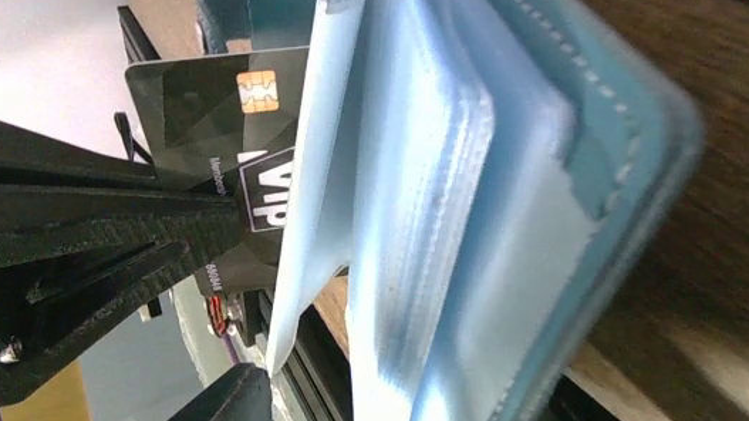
Could you work out how far sideways the hand has to go to line up with the dark card marked LOGO? Estimate: 32 mm left.
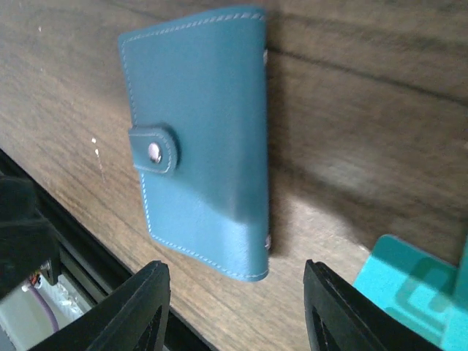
Could you work out how far sideways the hand has to go to line up with the matt teal leather-look card holder @ x=194, y=69? Estimate: 17 mm left.
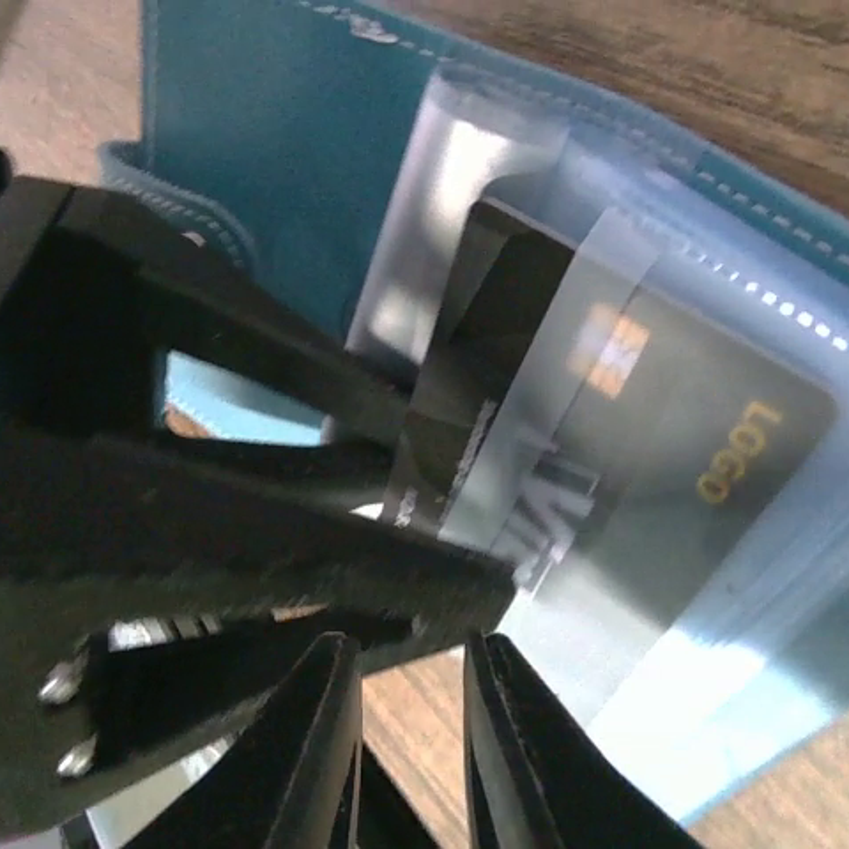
Could you work out how far sideways the hand has to go to line up with the black credit card @ x=681, y=432? Estimate: 34 mm right.
